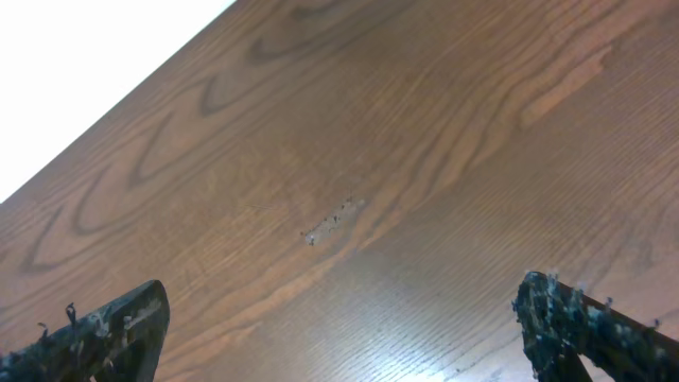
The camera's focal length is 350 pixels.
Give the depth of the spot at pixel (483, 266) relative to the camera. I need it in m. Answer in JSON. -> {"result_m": 0.366}
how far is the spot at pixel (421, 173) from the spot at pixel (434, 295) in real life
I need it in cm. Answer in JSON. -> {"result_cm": 13.4}
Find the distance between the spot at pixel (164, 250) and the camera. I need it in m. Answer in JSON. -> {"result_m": 0.437}
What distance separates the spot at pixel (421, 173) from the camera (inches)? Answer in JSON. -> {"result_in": 15.2}
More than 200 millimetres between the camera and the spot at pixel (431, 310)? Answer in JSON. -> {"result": true}
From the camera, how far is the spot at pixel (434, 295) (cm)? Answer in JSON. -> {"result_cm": 37.3}
